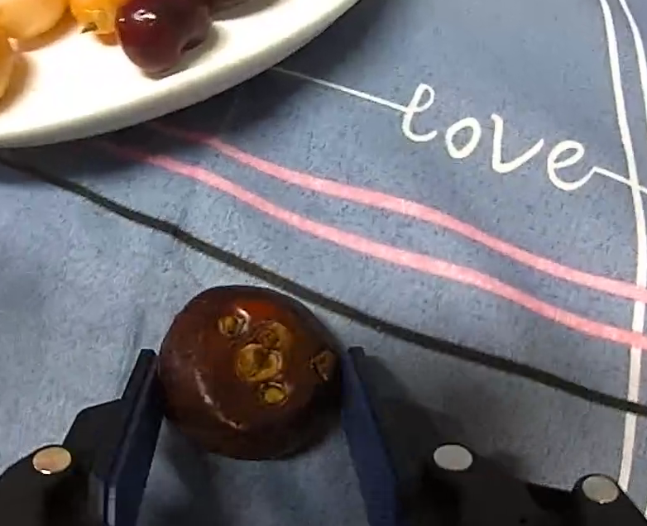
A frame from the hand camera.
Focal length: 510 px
nearer the camera, point (348,31) or point (386,287)	point (386,287)
range to point (113,164) (centimetres)	14.9
distance from camera to point (458,106) (centimetres)	16.0
estimated depth of point (567,321) (centimetres)	13.1
point (352,261) vs point (222,317) farther	point (352,261)
est. distance point (222,317) to point (567,321) (centimetres)	9.3
